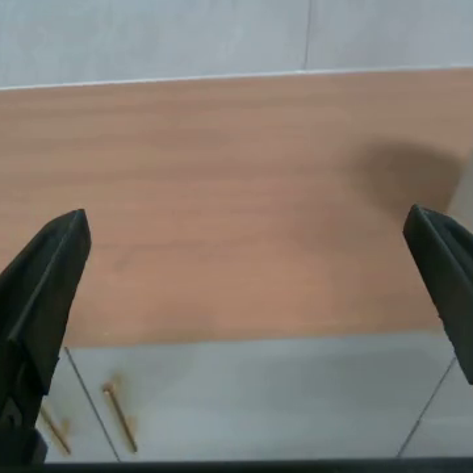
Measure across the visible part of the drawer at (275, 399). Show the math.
Actual size ≈ 38.8 cm
Opposite edges: (96, 408), (431, 393)
Apparent size = √((431 - 96)² + (408 - 393)²) = 335 px
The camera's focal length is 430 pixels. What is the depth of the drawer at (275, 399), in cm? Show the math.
Distance from the camera = focal length · actual size / apparent size = 430 · 38.8 / 335 = 49.8 cm
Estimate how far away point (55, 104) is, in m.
0.750
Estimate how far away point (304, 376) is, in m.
0.441
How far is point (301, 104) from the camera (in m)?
0.718
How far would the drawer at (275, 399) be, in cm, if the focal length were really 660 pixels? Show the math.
Distance from the camera = focal length · actual size / apparent size = 660 · 38.8 / 335 = 76.4 cm
